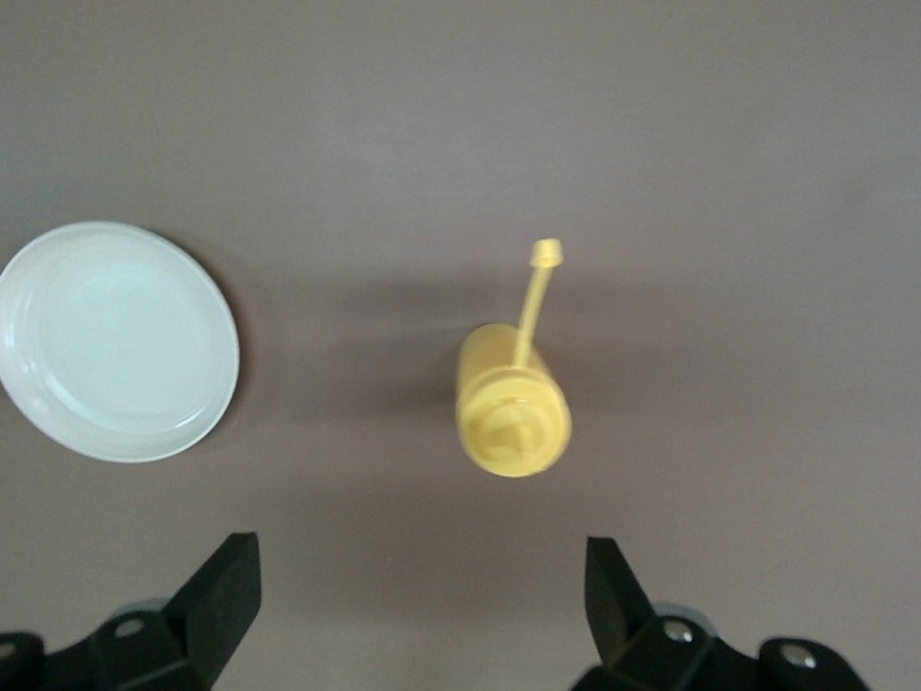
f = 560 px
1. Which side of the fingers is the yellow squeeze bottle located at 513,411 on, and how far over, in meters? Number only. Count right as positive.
0.04
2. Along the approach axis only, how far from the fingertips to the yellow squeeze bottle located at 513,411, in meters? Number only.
0.15
